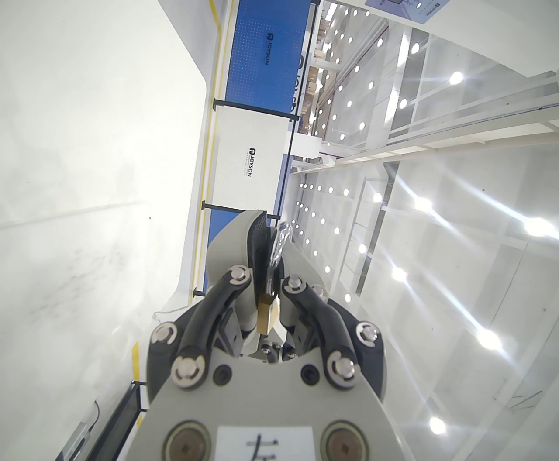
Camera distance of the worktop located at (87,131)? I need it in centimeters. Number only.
20.7
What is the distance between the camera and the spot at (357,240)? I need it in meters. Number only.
9.352
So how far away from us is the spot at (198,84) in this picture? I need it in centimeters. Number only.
45.9
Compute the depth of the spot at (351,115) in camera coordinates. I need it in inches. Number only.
380.4
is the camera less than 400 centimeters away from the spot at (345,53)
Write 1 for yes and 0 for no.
0
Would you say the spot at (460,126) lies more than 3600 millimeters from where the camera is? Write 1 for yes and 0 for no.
1
